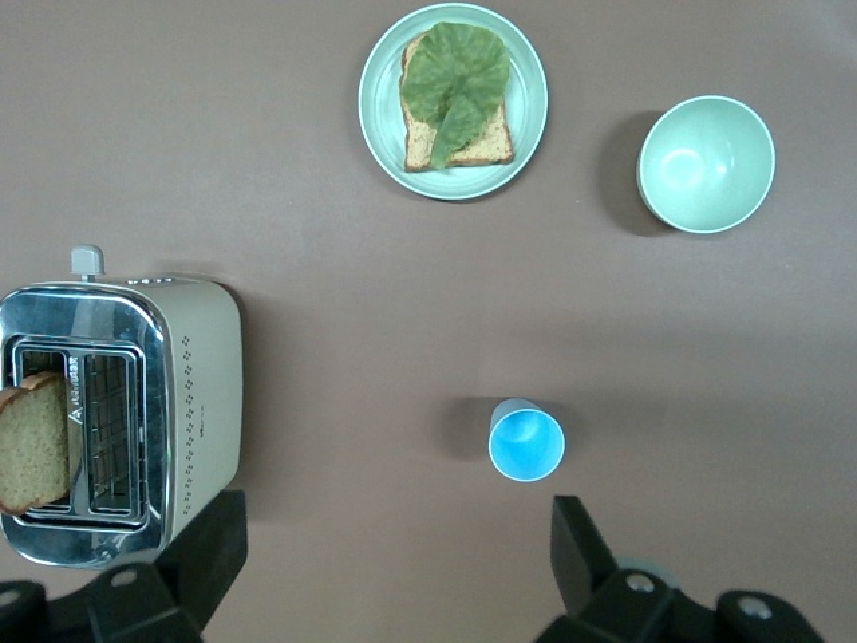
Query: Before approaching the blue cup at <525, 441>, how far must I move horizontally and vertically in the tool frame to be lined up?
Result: 11 centimetres right and 10 centimetres down.
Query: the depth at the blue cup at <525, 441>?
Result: 59 centimetres.
